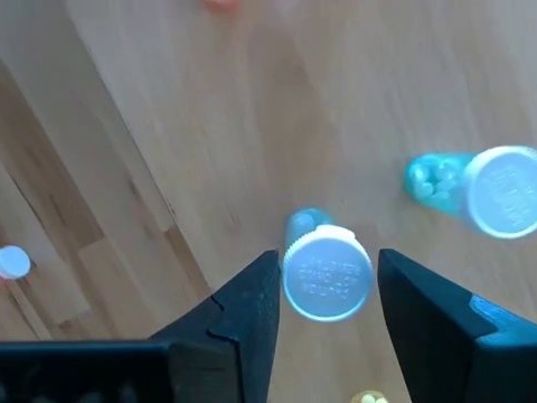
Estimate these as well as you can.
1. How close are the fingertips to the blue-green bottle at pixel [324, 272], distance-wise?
I estimate 7mm.
